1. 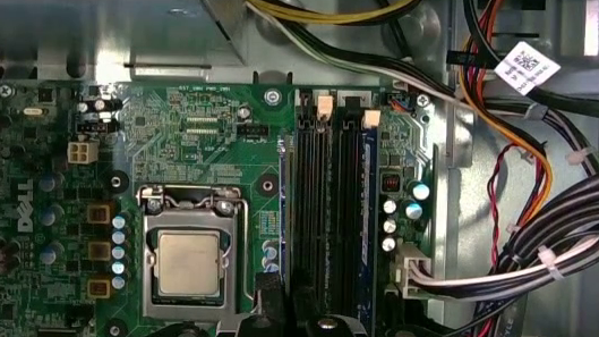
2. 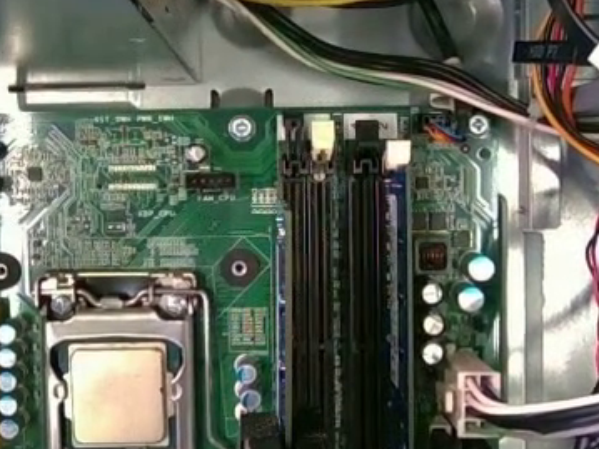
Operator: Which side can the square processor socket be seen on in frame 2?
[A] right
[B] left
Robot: B
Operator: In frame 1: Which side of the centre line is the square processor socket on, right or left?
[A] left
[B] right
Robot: A
